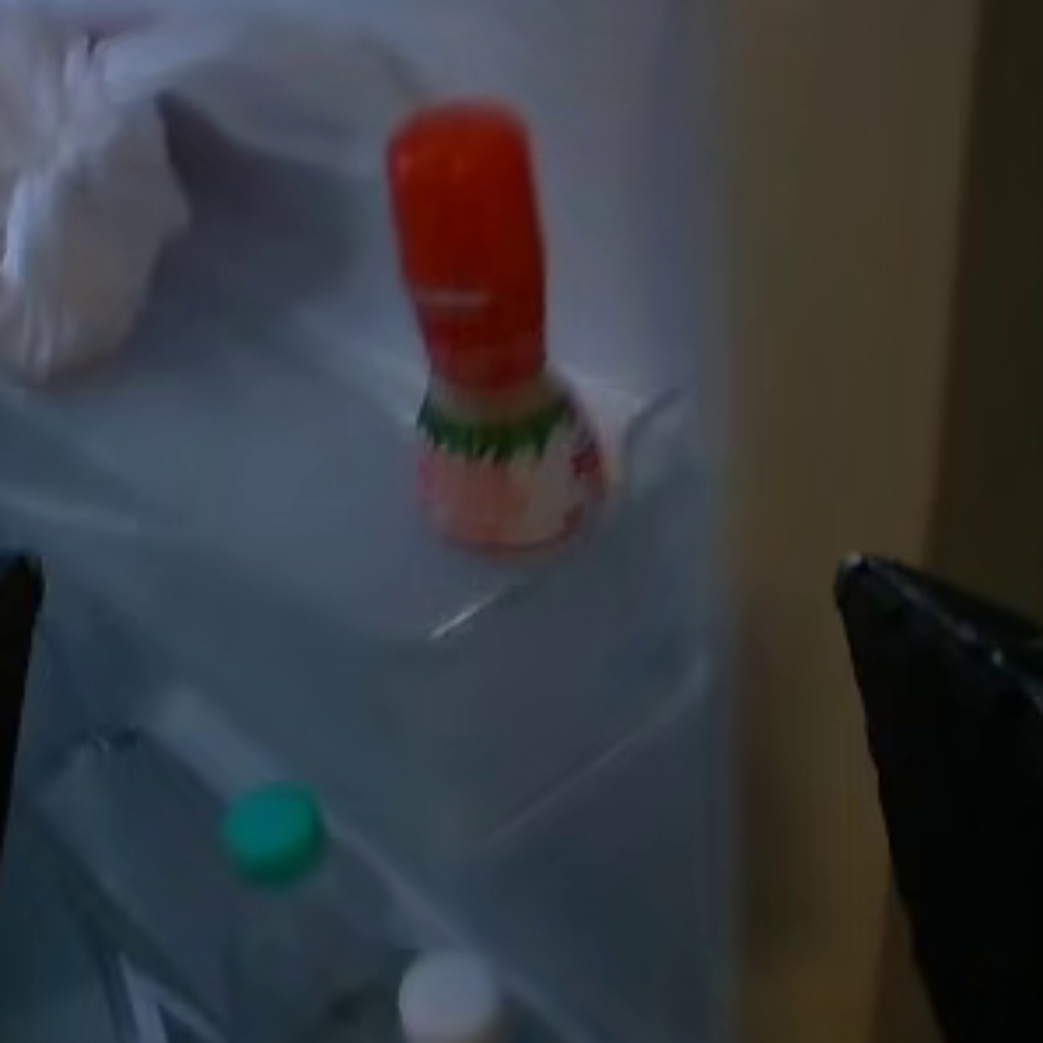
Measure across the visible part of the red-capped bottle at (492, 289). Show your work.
True size ≈ 7.9 cm
Endpoints: (473, 102), (519, 547)
Size in pixels = √((519 - 473)² + (547 - 102)²) = 447 px
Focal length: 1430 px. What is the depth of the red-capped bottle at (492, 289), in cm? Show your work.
Depth = focal length × true size / size in pixels = 1430 × 7.9 / 447 = 25.3 cm
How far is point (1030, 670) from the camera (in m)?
0.084
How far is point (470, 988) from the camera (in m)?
0.343
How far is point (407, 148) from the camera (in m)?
0.232
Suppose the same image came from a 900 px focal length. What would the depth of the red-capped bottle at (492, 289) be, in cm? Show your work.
Depth = focal length × true size / size in pixels = 900 × 7.9 / 447 = 15.9 cm
